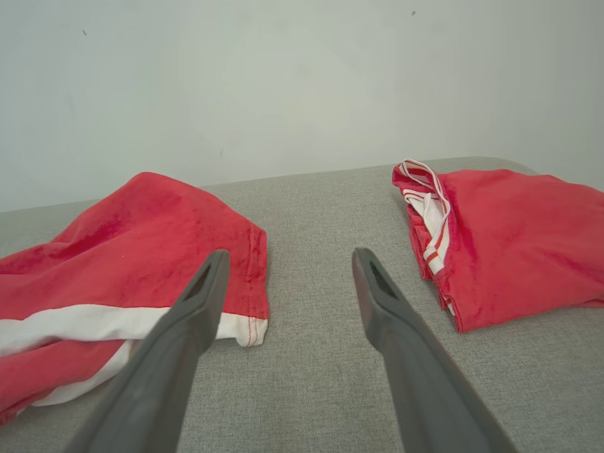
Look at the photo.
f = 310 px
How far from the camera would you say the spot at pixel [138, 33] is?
It's 548 millimetres away.

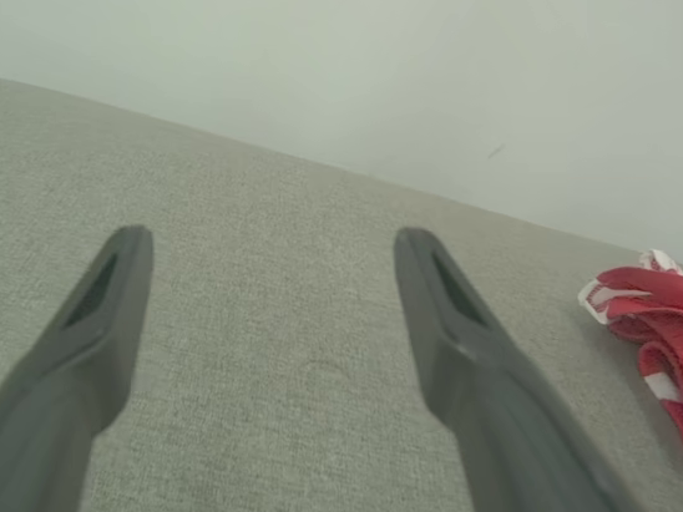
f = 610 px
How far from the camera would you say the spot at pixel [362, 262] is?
It's 359 millimetres away.

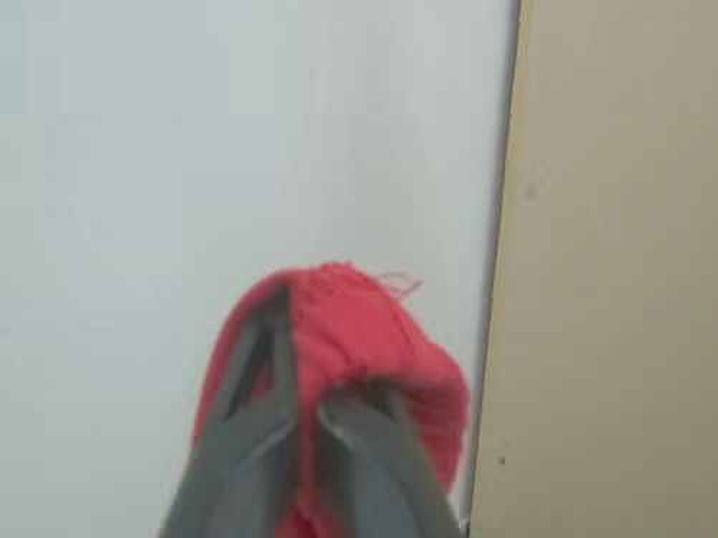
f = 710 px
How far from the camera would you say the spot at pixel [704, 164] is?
It's 978 millimetres away.

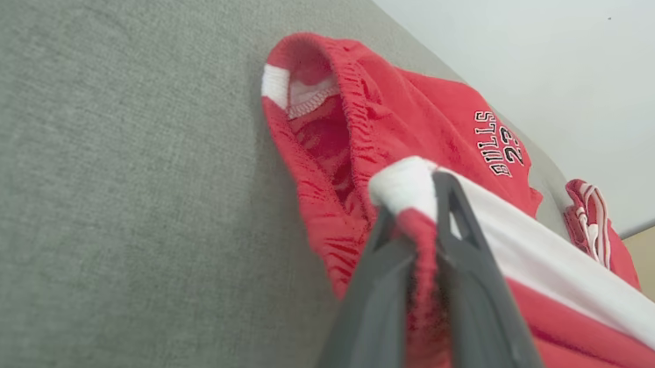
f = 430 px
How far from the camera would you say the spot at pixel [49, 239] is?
It's 139 millimetres away.

